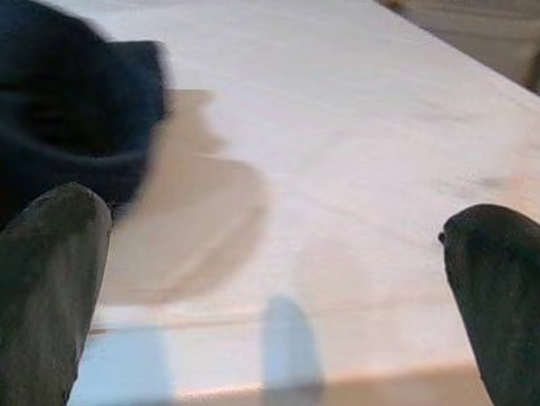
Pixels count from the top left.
Of the spot at pixel column 472, row 339 and the spot at pixel column 539, row 172, the shallower in depth is the spot at pixel column 472, row 339.
The z-distance from the camera to the spot at pixel column 474, row 194 is 0.286 m.
The real-world distance between the spot at pixel column 257, row 112 and the spot at pixel column 268, row 273 is approximately 0.172 m.
